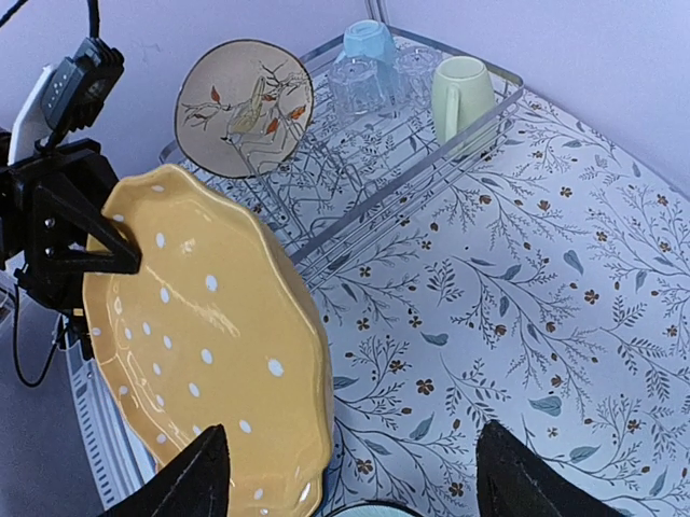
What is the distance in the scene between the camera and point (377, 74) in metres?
0.435

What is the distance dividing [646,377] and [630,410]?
39 millimetres

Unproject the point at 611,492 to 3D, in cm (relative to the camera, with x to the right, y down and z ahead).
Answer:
(24.2, 21.6, 22.6)

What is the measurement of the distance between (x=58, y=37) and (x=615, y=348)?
853 mm

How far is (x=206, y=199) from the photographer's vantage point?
0.472 feet

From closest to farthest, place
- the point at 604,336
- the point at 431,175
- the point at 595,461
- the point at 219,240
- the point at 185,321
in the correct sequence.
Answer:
the point at 219,240
the point at 185,321
the point at 595,461
the point at 604,336
the point at 431,175

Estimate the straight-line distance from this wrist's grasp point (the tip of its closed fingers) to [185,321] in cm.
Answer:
11.6

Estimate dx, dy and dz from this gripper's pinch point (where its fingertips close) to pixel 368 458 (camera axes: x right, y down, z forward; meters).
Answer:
(0.019, 0.137, 0.215)

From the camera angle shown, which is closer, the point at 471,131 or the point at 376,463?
the point at 376,463

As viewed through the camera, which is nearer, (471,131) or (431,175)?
(471,131)

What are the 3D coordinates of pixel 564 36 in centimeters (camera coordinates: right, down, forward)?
(30.6, -30.9, 38.9)

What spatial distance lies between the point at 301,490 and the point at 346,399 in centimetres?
20.9

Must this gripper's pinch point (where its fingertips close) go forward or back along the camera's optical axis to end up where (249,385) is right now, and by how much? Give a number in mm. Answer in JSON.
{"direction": "forward", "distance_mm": 67}

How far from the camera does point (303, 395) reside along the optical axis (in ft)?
0.463

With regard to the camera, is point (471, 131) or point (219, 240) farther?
point (471, 131)

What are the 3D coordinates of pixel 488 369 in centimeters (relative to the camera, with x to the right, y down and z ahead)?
(13.6, 10.8, 32.3)

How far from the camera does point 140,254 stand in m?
0.182

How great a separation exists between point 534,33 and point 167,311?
0.580 meters

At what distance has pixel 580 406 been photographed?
0.278 metres

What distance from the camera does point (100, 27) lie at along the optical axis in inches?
16.60

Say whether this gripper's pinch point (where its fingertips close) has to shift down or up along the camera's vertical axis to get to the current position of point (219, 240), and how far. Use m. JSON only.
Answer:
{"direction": "up", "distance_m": 0.059}

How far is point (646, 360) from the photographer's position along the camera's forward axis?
27.5cm

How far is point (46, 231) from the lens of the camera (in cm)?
16.6

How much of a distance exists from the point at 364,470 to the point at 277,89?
0.479 meters

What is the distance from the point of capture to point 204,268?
158mm

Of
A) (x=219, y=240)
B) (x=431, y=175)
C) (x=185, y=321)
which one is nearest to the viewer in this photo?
(x=219, y=240)

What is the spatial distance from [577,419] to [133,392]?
0.369 m
